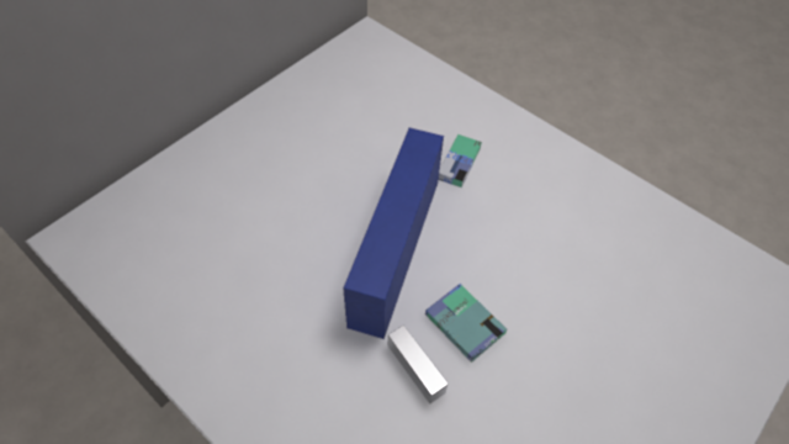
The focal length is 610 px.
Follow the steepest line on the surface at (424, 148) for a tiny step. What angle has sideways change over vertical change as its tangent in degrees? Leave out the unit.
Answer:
90
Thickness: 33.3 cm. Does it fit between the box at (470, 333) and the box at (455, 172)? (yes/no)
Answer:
No
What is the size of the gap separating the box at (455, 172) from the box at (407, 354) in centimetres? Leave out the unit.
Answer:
24.6
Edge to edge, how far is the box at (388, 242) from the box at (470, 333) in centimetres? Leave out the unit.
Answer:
3.8
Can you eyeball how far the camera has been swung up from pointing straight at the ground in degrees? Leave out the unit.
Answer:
35
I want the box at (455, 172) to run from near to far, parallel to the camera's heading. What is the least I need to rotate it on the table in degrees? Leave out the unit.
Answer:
22
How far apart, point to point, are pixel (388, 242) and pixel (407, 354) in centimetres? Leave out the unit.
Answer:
13.0
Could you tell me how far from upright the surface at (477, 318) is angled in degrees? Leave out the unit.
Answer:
90
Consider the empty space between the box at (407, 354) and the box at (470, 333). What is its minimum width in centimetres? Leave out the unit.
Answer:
4.0
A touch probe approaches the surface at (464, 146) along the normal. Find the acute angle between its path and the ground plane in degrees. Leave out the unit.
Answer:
90
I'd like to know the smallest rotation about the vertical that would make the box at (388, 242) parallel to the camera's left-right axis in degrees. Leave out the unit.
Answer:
73
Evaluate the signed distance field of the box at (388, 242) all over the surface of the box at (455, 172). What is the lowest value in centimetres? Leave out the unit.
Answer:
0.8
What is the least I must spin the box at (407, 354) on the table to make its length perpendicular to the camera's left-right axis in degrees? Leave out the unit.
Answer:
36
